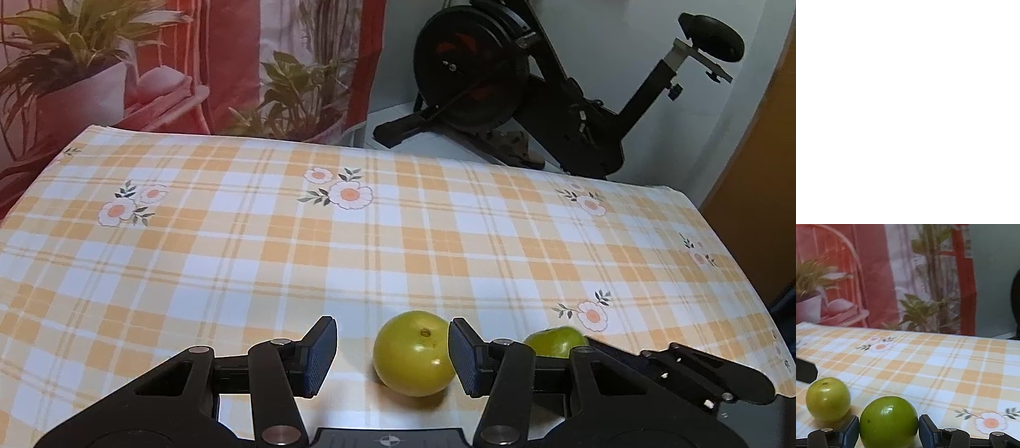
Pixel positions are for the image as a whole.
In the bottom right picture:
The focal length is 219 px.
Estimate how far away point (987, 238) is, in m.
1.070
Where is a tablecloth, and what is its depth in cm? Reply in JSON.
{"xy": [987, 375], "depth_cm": 24.1}
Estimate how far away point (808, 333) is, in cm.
50.0
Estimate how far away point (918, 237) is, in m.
0.673
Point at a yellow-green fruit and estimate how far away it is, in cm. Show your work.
Pixel: (828, 399)
Edge pixels: (821, 378), (835, 422)
Size in pixels = √((835 - 821)² + (422 - 378)²) = 46 px
Physical size ≈ 4.5 cm
Depth = focal length · physical size / size in pixels = 219 · 4.5 / 46 = 21.4 cm
